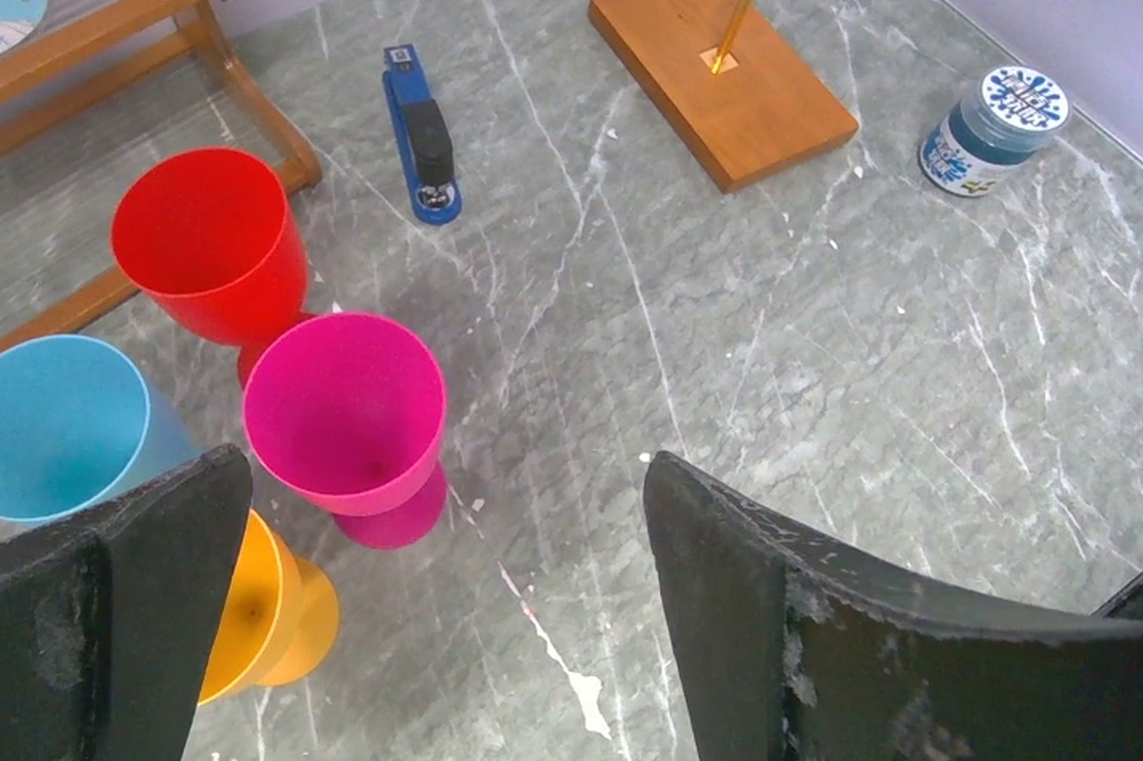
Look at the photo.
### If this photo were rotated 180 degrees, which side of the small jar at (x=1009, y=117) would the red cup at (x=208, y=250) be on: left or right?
right

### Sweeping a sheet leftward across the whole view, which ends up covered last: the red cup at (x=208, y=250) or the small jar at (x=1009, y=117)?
the red cup

